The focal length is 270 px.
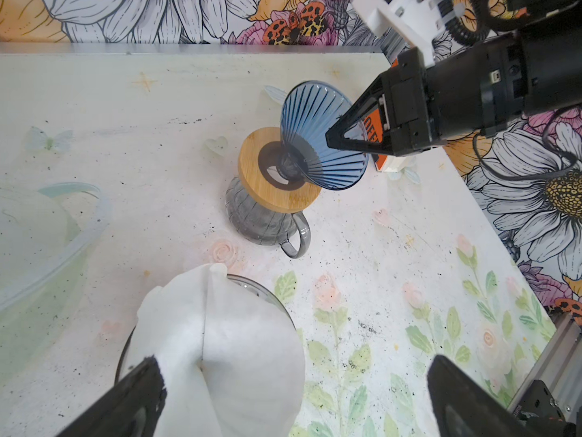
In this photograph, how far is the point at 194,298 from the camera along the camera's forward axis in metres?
0.183

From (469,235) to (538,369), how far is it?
247 millimetres

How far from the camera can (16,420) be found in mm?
238

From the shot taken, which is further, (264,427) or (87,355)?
(87,355)

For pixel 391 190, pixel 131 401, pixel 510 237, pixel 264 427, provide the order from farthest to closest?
pixel 510 237 > pixel 391 190 > pixel 264 427 > pixel 131 401

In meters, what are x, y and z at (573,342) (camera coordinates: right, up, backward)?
(0.583, -0.238, -0.551)

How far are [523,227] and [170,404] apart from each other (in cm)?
75.6

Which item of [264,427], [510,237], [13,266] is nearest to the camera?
[264,427]

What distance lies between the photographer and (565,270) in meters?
0.571

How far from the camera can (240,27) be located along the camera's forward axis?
513 mm

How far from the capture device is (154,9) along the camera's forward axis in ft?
1.384

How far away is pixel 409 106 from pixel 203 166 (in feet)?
0.939

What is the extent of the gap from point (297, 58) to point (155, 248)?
449 mm

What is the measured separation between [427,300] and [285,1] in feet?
1.836

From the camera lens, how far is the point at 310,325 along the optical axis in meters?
0.362

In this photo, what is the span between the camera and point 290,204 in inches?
11.47

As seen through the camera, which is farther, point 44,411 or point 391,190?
point 391,190

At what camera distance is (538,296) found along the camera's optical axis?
2.045ft

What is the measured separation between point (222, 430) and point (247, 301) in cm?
7.8

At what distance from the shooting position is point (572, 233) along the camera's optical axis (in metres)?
0.547

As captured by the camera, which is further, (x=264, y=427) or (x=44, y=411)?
(x=44, y=411)

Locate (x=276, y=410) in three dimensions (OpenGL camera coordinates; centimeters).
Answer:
(-0.9, -11.3, -17.3)

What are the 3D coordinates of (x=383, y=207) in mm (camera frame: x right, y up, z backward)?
(169, 19, -495)
